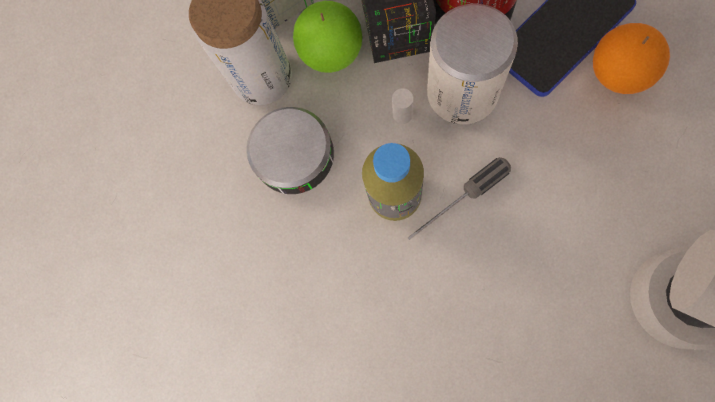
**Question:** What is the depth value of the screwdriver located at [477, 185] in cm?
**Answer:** Somewhere near 54.0cm.

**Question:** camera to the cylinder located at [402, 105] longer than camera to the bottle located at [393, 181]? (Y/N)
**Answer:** Y

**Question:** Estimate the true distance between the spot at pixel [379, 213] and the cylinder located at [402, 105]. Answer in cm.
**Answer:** Just about 10.8cm.

